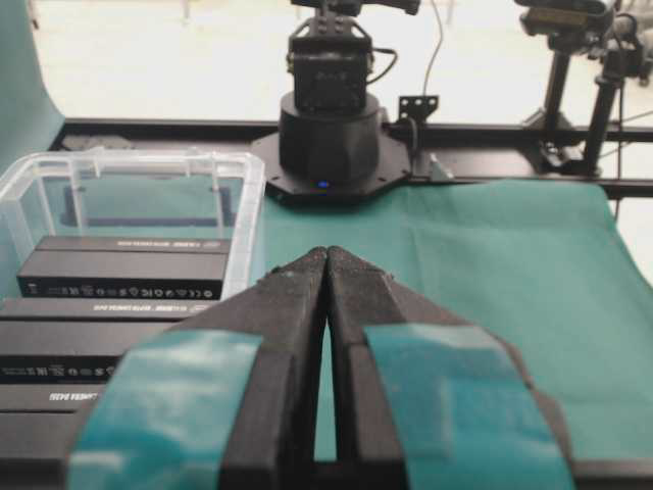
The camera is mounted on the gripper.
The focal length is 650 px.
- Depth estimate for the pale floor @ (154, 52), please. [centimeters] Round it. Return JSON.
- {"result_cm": 273}
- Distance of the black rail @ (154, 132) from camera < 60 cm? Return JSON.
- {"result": false}
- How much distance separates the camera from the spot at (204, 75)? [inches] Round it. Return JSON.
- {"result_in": 100}
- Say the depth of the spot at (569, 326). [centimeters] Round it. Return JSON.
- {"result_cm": 11}
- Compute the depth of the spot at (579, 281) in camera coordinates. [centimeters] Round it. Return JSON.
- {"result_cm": 63}
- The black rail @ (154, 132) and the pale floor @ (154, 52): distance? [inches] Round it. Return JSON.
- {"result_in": 81}
